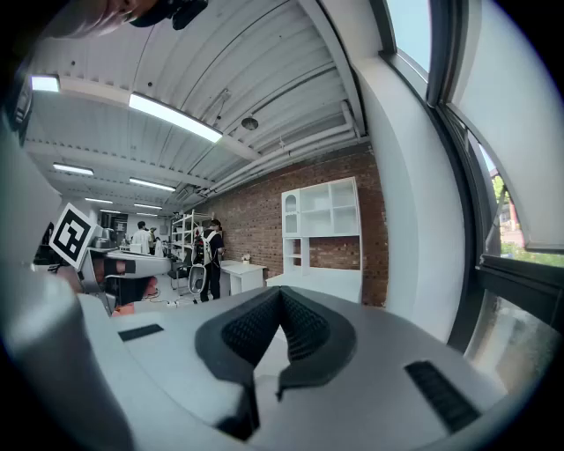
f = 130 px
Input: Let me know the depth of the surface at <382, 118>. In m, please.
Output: ~0.585 metres
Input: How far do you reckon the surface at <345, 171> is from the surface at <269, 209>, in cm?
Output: ~141.3 centimetres
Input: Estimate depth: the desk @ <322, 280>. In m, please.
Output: ~1.392 metres
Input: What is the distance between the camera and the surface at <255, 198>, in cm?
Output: ~264.4 centimetres
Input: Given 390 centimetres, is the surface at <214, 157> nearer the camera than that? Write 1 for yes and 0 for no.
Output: 1
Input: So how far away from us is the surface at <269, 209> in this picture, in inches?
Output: ~94.9 inches
